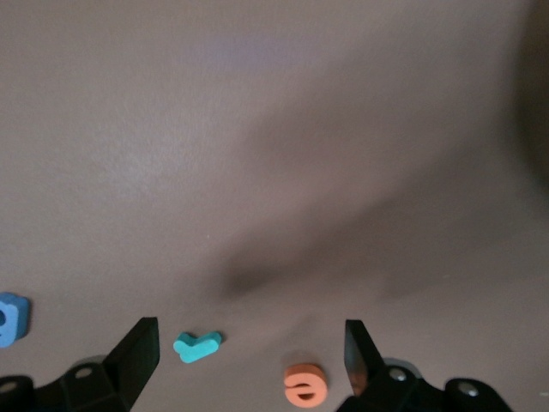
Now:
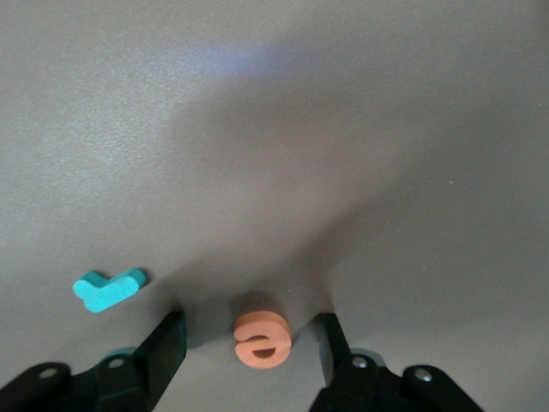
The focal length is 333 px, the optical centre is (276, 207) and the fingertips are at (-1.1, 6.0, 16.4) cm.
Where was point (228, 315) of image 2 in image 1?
[280, 368]
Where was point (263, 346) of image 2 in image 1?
[306, 391]
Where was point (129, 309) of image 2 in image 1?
[211, 362]
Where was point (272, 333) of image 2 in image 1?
[313, 382]
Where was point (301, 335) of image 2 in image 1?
[334, 382]
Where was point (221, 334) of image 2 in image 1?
[275, 382]
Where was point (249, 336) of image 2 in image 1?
[296, 383]
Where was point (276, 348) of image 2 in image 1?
[316, 393]
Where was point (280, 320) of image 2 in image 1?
[319, 372]
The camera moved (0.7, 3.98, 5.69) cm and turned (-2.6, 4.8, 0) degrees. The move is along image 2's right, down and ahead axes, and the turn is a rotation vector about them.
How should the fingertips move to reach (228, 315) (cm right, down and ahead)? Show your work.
Same point in image 1: (280, 368)
Lens distortion: small
Corrected for the turn = (280, 368) rotated by (2.6, -4.8, 0) degrees = (252, 350)
Parallax in y = 350 − 315 = 35 px
Pixels from centre = 350 − 207 = 143 px
Depth = (focal length × move down − pixels from centre × move ahead) ÷ parallax = (333 × 3.98 − 143 × 5.69) ÷ 35 = (1325.34 − 813.67) ÷ 35 = 511.67 ÷ 35 = 14.6 cm
Right of the camera = (x − centre x) × depth ÷ focal length = (228 − 276) × 14.6 ÷ 333 = -2.1 cm
Down from the camera = (y − centre y) × depth ÷ focal length = (315 − 207) × 14.6 ÷ 333 = 4.7 cm
From the fingertips = (right, down, depth) − fingertips = (-2.1, 4.7, 14.6) − (-1.1, 6.0, 16.4) = (-1.0, -1.3, -1.8) cm
Between the fingers? maybe
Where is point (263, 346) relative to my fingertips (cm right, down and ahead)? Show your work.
Same point in image 1: (306, 391)
Lens distortion: small, but the parallax is too slight for a reliable depth
Depth ≈ 14.6 cm
Right of the camera = (x − centre x) × depth ÷ focal length = (263 − 276) × 14.6 ÷ 333 = -0.6 cm
Down from the camera = (y − centre y) × depth ÷ focal length = (346 − 207) × 14.6 ÷ 333 = 6.1 cm
From the fingertips = (right, down, depth) − fingertips = (-0.6, 6.1, 14.6) − (-1.1, 6.0, 16.4) = (0.5, 0.1, -1.8) cm
Between the fingers? yes
